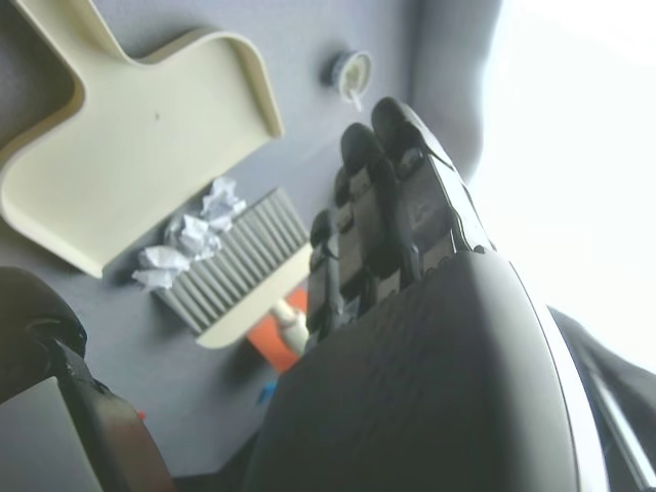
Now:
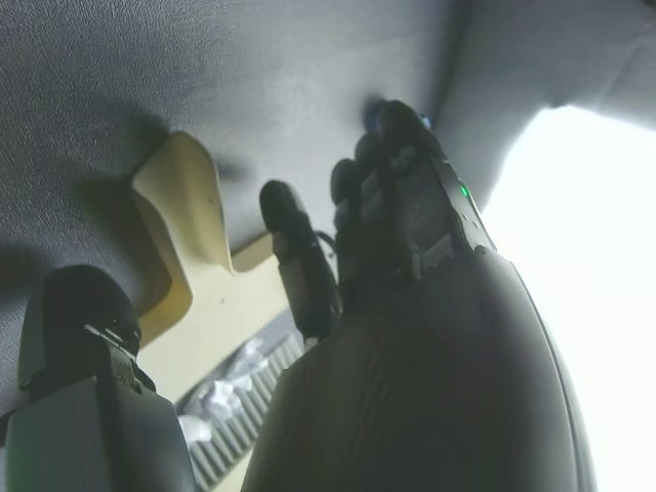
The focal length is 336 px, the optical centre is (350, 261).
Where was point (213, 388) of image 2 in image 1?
[184, 222]
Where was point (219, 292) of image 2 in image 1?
[149, 104]
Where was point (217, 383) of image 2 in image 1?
[187, 218]
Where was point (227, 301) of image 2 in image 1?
[165, 119]
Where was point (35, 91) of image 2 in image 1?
out of view
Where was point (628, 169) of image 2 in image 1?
out of view
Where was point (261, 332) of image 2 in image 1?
[235, 175]
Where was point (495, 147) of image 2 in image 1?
out of view
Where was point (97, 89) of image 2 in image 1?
out of view
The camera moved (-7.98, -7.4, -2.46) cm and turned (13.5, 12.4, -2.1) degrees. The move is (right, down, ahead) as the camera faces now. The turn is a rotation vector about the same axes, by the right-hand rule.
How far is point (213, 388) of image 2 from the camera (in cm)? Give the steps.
In image 1: (184, 222)
Lens distortion: small
With the camera's turn undone = (184, 222) rotated by (-13.5, -12.4, 2.1) degrees = (82, 294)
Shift in x = 82 - 213 = -131 px
Pixels from centre = 82 - 350 = -268 px
Depth = (focal length * move right - pixels from centre * move ahead) / shift = (336 * (-7.98) - (-268) * (-2.46)) / (-131) = (-2681.28 - 659.28) / (-131) = -3340.56 / (-131) = 25.5 cm
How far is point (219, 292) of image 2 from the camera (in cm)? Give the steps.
In image 1: (149, 104)
Lens distortion: small
With the camera's turn undone = (149, 104) rotated by (-13.5, -12.4, 2.1) degrees = (64, 166)
Shift in x = 64 - 219 = -155 px
Pixels from centre = 64 - 350 = -286 px
Depth = (focal length * move right - pixels from centre * move ahead) / shift = (336 * (-7.98) - (-286) * (-2.46)) / (-155) = (-2681.28 - 703.56) / (-155) = -3384.84 / (-155) = 21.8 cm
